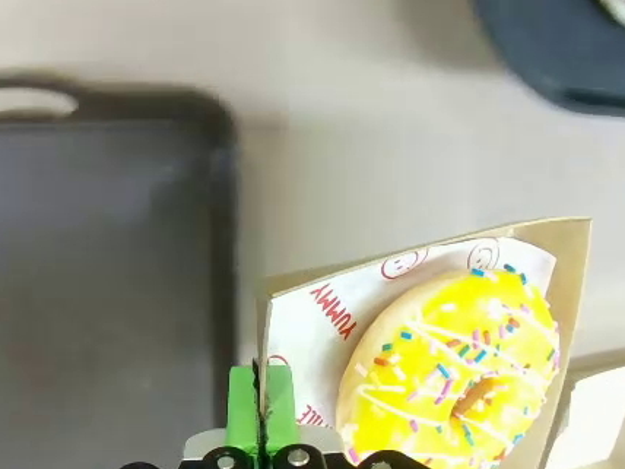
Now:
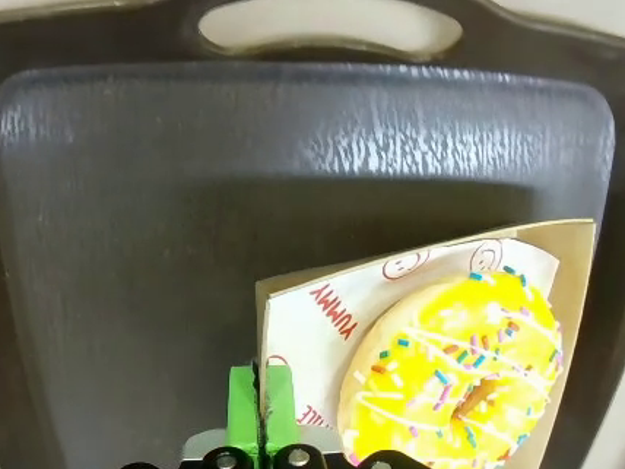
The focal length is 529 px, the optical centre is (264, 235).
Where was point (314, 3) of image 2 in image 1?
[14, 91]
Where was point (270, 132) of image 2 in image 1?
out of view
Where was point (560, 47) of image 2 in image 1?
[139, 98]
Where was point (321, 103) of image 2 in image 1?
[20, 143]
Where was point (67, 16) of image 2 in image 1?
out of view
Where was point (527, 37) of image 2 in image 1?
[114, 95]
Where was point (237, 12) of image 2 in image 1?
out of view
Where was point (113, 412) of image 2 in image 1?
out of view
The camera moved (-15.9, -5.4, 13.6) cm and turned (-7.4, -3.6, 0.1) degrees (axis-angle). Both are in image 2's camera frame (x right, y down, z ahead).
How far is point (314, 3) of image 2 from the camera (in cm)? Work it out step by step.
Same point in image 1: (14, 91)
Lens distortion: too large to triangulate
Depth ≈ 16.6 cm
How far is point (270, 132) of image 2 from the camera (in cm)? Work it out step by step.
Same point in image 1: out of view, so can't triangulate
Depth ≈ 18.3 cm
